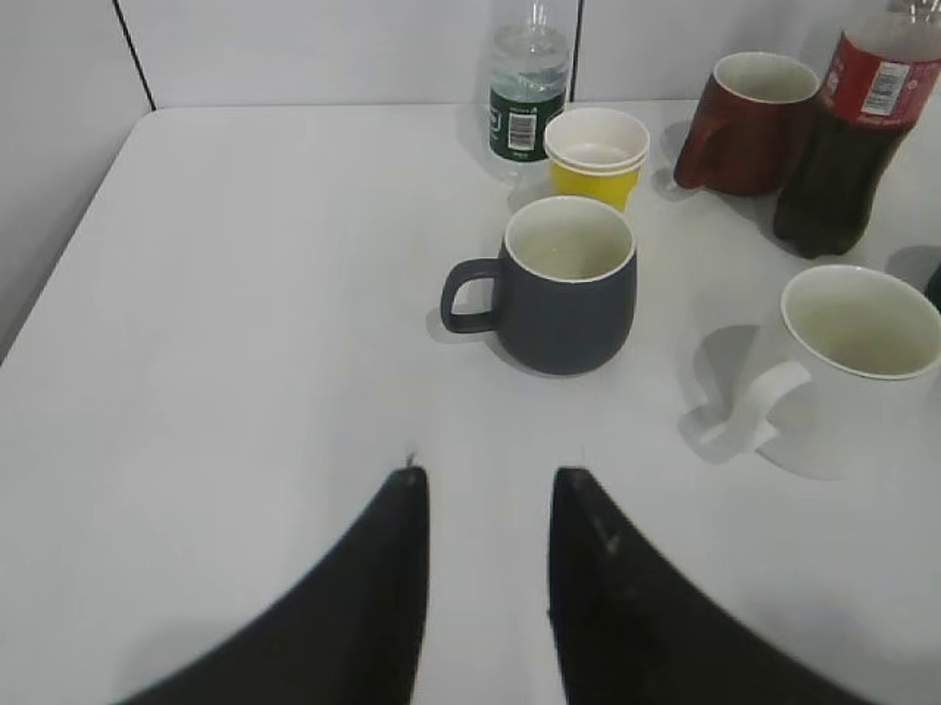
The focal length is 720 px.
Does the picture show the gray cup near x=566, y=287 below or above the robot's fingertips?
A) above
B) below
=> A
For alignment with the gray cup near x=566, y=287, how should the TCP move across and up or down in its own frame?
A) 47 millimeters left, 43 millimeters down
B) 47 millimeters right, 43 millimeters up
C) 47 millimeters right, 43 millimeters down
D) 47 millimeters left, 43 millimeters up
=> C
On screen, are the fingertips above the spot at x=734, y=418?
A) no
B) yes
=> A
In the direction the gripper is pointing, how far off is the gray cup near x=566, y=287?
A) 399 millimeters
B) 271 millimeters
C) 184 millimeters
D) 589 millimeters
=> B
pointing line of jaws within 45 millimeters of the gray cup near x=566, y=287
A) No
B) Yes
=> A
